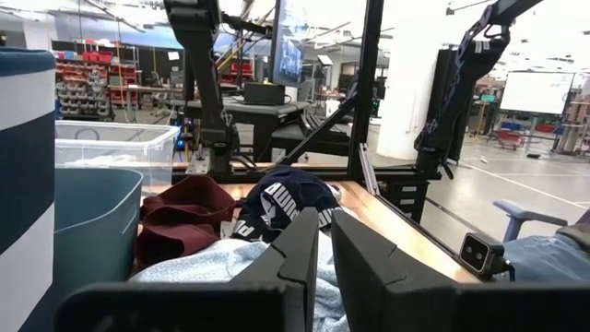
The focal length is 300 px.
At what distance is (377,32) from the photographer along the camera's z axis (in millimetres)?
706

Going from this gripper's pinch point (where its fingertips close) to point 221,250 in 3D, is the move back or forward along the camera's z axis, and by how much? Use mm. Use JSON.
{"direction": "forward", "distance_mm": 260}

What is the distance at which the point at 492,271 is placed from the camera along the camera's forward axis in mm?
421

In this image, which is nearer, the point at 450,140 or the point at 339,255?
the point at 339,255

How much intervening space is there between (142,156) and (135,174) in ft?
0.310

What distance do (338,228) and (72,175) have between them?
17.79 inches

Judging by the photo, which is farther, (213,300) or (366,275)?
(366,275)

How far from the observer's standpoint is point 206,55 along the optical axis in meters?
0.566

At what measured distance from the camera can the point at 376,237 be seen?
8.0 cm

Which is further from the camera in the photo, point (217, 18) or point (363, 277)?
point (217, 18)

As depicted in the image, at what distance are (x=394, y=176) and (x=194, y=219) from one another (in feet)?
1.993

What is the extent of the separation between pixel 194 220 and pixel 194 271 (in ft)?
0.432

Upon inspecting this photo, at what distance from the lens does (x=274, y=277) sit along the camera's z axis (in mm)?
61

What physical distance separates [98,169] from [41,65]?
12.13 inches

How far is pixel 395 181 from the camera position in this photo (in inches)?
34.20

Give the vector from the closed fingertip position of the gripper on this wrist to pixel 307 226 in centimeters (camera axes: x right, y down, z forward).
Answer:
(-0.7, -0.2, -2.0)

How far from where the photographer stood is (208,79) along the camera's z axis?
1.993 ft

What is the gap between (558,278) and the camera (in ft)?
1.349

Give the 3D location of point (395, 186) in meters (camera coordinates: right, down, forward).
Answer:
(0.288, 0.054, 0.874)

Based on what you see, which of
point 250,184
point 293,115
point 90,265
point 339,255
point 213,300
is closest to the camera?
point 213,300

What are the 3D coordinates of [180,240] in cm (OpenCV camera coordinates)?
(-14.7, 9.0, 37.3)

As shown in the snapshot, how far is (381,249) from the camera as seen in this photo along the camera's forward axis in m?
0.072

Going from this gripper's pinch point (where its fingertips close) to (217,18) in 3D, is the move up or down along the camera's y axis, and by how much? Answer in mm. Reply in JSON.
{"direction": "up", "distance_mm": 292}

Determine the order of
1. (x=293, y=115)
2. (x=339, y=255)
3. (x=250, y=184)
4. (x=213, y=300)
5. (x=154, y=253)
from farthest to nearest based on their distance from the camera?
(x=293, y=115), (x=250, y=184), (x=154, y=253), (x=339, y=255), (x=213, y=300)

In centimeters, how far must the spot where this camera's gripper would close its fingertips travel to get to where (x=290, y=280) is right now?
5.2

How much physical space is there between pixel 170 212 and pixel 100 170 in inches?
4.33

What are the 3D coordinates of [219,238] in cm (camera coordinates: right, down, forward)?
(-12.0, 10.9, 46.2)
